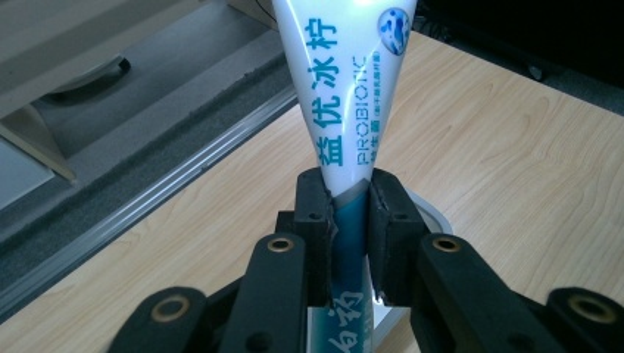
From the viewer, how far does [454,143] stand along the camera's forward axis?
383 millimetres

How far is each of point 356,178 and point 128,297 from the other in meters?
0.342

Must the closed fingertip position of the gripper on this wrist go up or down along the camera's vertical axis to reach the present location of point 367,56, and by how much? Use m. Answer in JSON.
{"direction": "up", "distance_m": 0.038}

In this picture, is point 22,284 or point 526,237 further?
point 22,284

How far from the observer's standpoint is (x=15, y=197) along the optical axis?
117.1cm

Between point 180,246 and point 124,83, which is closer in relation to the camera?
point 180,246

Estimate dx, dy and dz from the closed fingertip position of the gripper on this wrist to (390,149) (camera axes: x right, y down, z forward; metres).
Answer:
(0.086, -0.041, 0.278)

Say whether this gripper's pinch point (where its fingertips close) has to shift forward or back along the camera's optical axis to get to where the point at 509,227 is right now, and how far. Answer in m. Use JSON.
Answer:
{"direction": "forward", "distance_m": 0.204}

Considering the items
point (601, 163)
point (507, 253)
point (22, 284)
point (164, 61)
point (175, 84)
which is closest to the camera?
point (507, 253)

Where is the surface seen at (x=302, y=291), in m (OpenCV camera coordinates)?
(-0.002, 0.021, 0.059)

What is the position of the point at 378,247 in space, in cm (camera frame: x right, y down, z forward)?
(1.7, 1.8, 8.3)

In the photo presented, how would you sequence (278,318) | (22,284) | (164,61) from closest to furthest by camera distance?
(278,318), (22,284), (164,61)

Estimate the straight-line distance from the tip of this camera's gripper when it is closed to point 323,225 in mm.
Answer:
38

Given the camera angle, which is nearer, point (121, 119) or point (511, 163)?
point (511, 163)

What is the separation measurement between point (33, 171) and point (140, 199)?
1.284ft

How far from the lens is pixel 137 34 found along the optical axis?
113.8 centimetres

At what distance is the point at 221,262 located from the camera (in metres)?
0.341

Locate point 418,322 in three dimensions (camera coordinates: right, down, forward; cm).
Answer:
(2.5, 3.4, 7.3)

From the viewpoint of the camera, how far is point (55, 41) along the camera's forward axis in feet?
3.264

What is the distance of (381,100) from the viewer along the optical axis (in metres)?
0.086

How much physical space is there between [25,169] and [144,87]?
61.1 cm

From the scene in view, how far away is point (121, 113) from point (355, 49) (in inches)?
64.79

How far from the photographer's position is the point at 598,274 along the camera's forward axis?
0.285 m

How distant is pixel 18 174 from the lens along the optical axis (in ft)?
3.688

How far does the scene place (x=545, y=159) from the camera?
355 millimetres

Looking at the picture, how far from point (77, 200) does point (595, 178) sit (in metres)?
1.497
